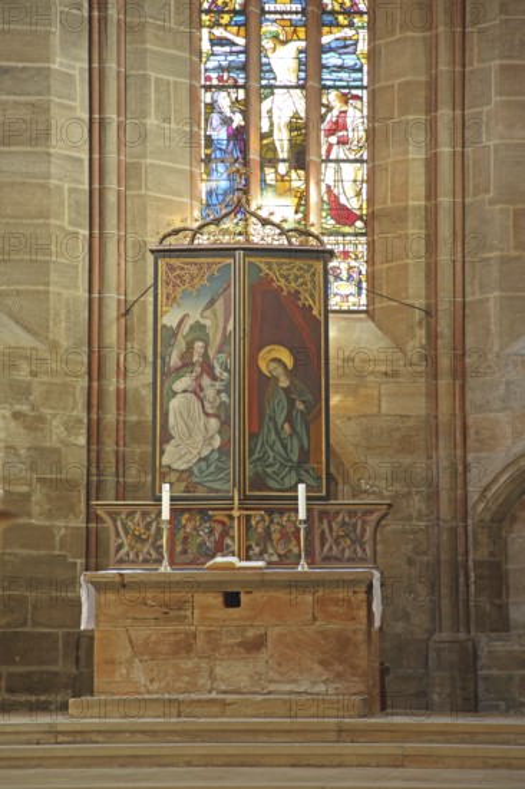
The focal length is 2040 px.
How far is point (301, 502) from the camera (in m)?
16.094
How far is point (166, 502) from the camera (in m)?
15.973
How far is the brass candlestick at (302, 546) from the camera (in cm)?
1595.3
